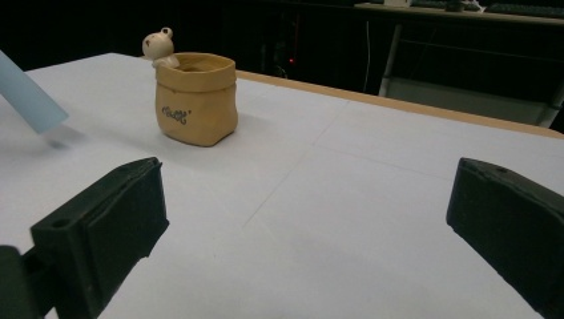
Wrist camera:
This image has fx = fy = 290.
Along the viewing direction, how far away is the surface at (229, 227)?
About 20 centimeters

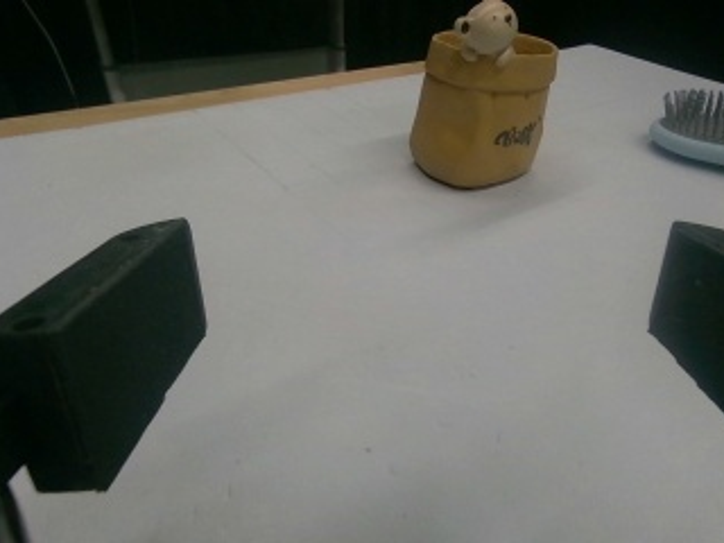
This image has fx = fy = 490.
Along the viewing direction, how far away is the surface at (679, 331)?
About 8 centimeters

